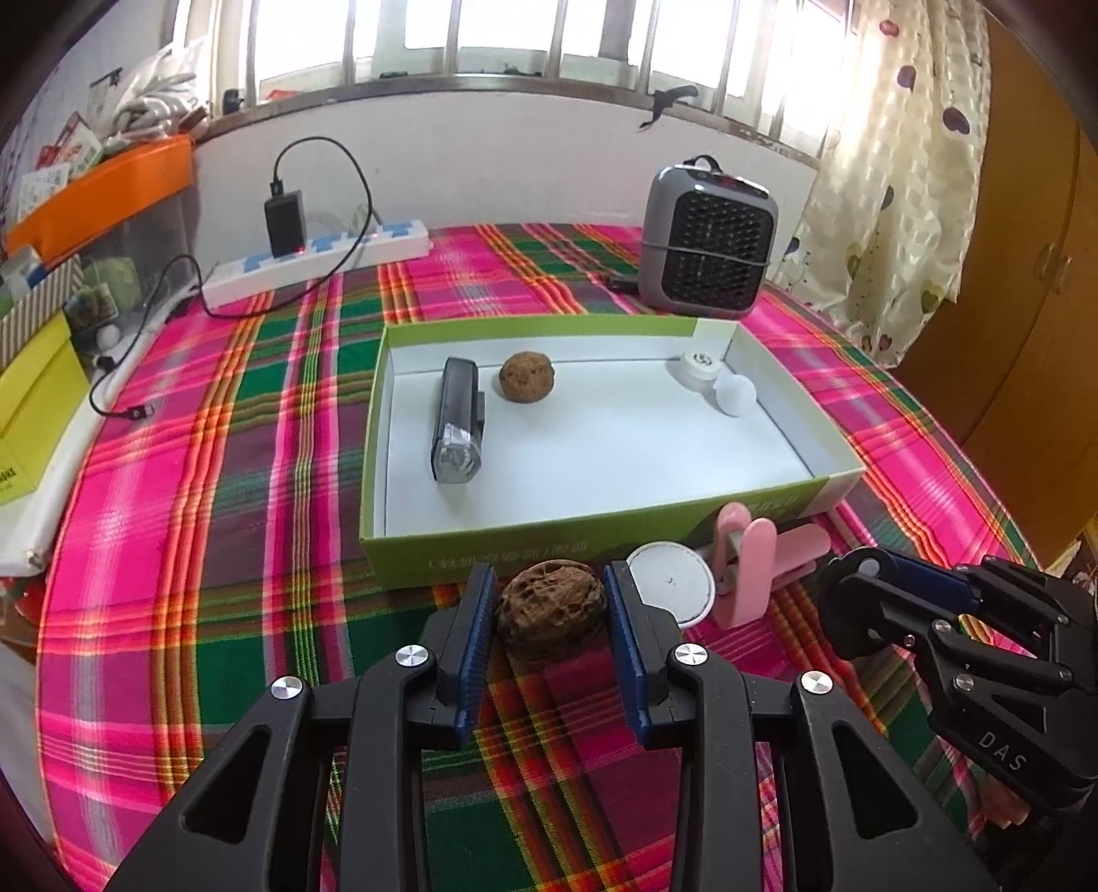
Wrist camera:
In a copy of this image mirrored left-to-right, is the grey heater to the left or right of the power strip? left
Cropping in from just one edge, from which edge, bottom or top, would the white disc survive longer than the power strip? top
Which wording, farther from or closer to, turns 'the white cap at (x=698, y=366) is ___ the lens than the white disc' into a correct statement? farther from
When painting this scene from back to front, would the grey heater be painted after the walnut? no
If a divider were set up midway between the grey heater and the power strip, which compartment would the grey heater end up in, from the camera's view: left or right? right
